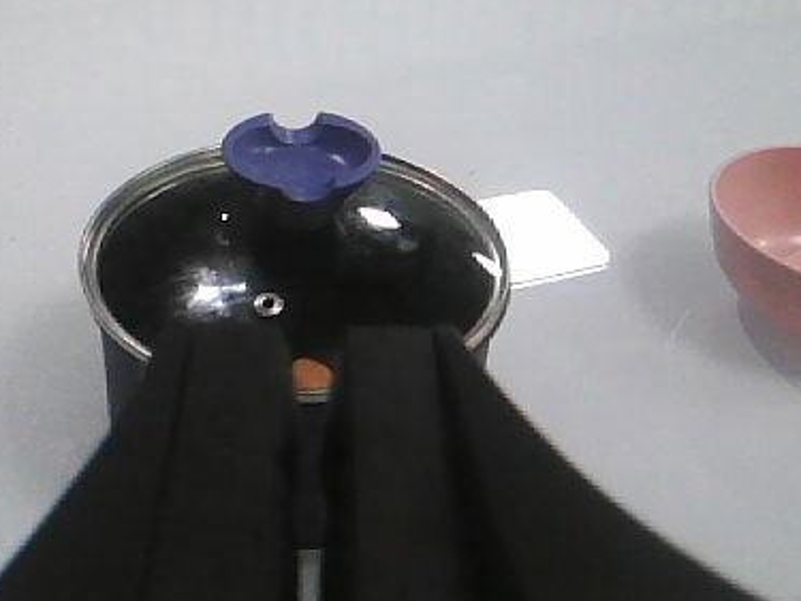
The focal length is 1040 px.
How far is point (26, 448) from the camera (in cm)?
45.1
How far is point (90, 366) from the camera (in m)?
0.494
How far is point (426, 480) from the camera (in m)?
0.091
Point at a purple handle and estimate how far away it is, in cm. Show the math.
Pixel: (317, 161)
Opposite edges: (225, 158), (379, 158)
Size in the image = 379 - 225 = 154 px
True size ≈ 5.9 cm
Distance from the camera = focal length * true size / size in the image = 1040 * 5.9 / 154 = 39.8 cm
